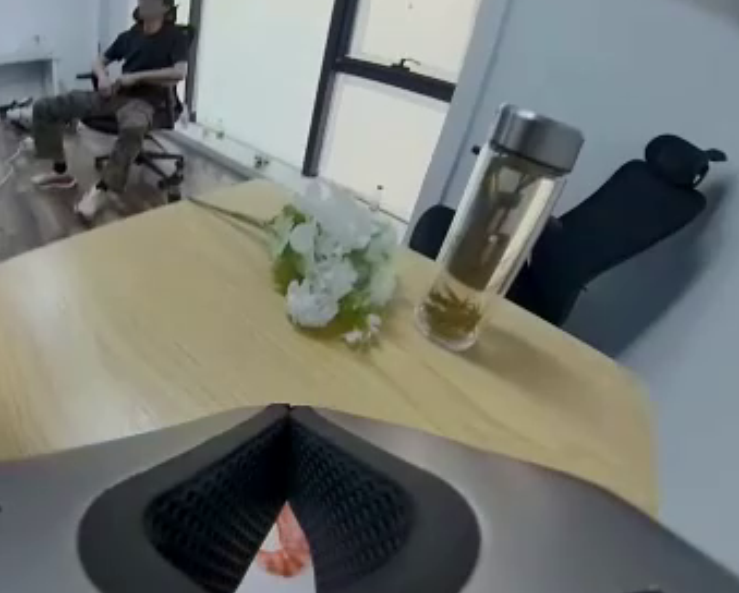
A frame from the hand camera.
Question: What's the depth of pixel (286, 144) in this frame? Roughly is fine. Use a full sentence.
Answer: Pixel (286, 144) is at a depth of 232cm.

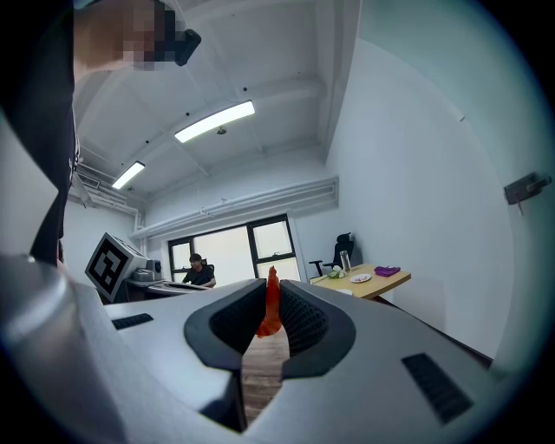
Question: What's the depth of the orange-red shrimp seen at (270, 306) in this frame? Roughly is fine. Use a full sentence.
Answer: The orange-red shrimp seen at (270, 306) is at a depth of 10cm.

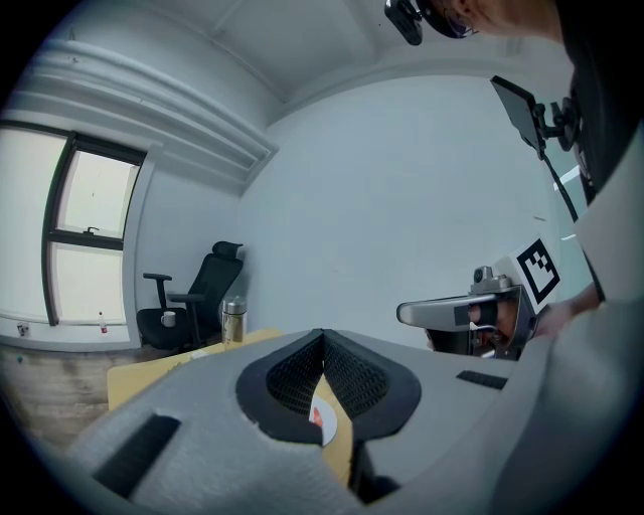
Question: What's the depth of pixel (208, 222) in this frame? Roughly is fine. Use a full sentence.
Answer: Pixel (208, 222) is at a depth of 130cm.

